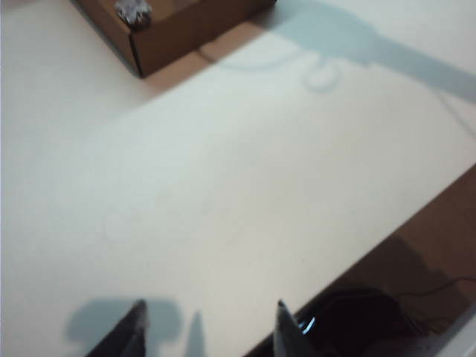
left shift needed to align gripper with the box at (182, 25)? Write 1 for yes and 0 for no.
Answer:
1
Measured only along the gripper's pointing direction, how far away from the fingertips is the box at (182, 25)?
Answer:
325 mm.
